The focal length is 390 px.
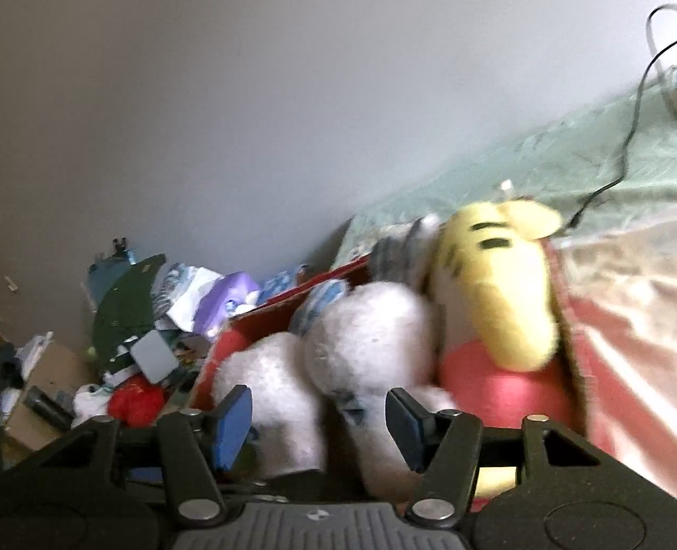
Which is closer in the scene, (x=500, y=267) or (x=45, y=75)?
(x=500, y=267)

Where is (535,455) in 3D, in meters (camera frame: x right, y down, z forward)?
(0.040, 0.036, 0.067)

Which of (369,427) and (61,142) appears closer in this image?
(369,427)

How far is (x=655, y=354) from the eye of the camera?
8.62 inches

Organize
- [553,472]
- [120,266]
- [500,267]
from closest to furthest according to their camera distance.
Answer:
1. [553,472]
2. [500,267]
3. [120,266]

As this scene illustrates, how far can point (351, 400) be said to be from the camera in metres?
0.20

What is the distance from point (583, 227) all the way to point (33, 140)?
115.3 centimetres

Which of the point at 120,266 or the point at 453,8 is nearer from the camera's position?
the point at 453,8

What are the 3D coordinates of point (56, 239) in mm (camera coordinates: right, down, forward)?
(-861, -122, 998)

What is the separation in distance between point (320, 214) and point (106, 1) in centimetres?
61.2

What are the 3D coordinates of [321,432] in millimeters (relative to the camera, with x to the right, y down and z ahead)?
(-10, 93, 223)

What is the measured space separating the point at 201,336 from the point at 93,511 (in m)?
0.64

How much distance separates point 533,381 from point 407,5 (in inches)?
21.23

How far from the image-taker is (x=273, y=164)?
704 millimetres

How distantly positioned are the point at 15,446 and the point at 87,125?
0.96 meters

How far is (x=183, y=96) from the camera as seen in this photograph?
0.64 m

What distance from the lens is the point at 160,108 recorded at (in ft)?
2.18

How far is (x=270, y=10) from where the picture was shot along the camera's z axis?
1.679ft

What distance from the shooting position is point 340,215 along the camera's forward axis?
0.75 metres

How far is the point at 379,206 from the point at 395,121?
0.511ft

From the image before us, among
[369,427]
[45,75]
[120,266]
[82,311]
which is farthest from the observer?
[82,311]

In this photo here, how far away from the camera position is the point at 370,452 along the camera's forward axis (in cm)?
19.2

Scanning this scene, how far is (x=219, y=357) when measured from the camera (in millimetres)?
349
